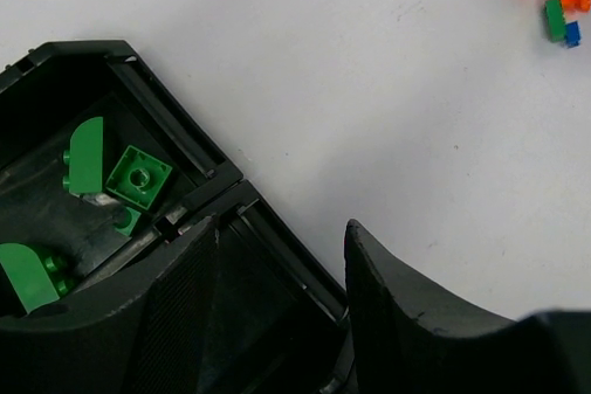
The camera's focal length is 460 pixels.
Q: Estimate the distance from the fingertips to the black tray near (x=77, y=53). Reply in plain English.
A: It measures 17.8 cm.
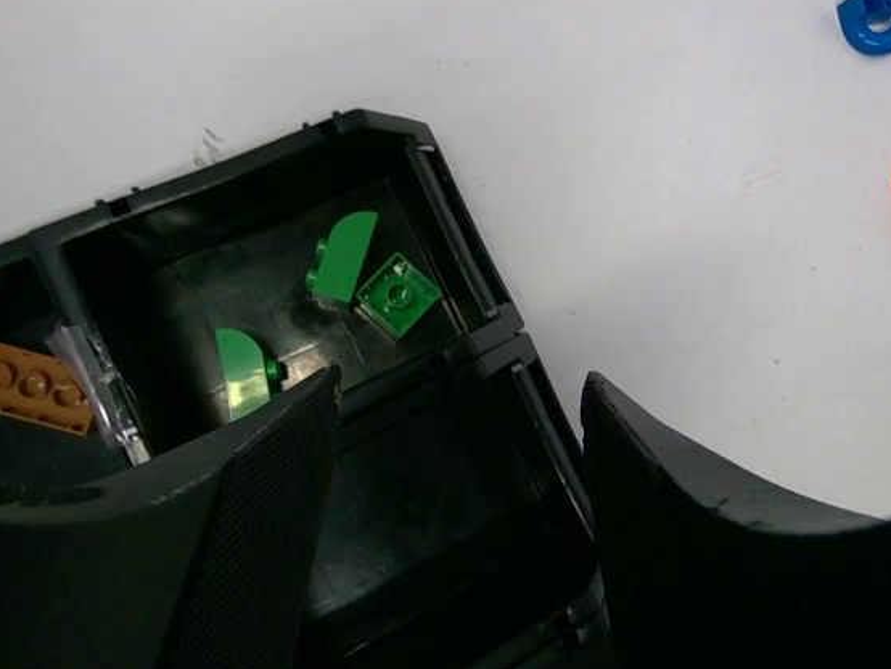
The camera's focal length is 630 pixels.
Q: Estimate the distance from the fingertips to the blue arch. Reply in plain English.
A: It measures 42.4 cm.
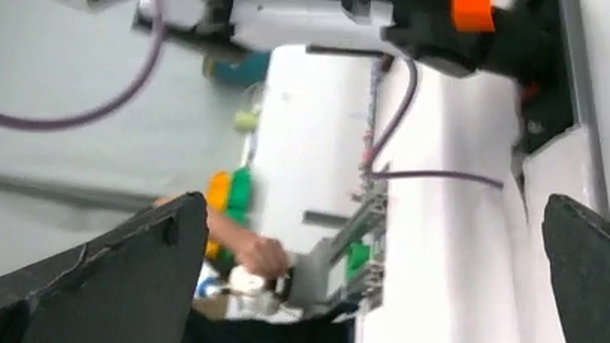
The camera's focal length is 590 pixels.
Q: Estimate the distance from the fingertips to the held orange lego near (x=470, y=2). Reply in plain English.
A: It measures 11.6 cm.
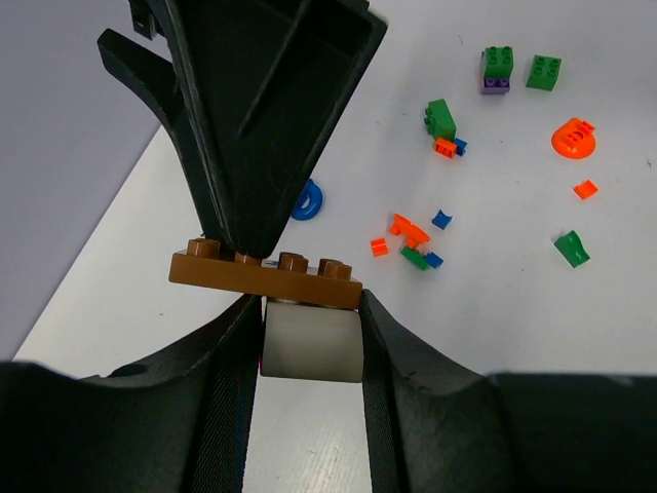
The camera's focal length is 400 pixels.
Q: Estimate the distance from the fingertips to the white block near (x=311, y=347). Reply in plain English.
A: It measures 3.0 cm.
